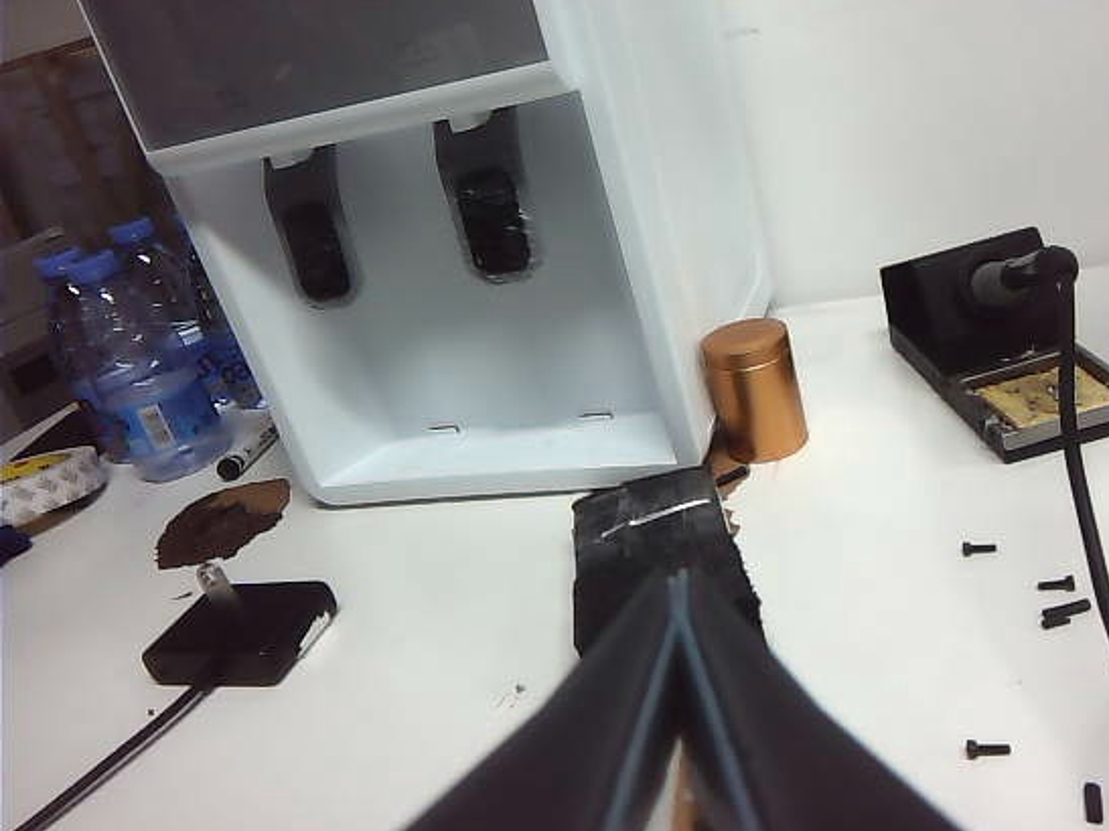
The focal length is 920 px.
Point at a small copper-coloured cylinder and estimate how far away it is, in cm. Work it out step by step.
Location: (755, 392)
Opposite edges: (739, 321), (767, 458)
Span in pixels = √((767 − 739)² + (458 − 321)²) = 140 px
Actual span ≈ 7.3 cm
Distance = focal length × actual span / span in pixels = 920 × 7.3 / 140 = 48.0 cm
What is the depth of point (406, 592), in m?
0.449
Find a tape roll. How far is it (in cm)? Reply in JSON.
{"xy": [37, 483], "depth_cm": 61.6}
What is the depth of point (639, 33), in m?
0.432
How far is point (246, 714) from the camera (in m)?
0.394
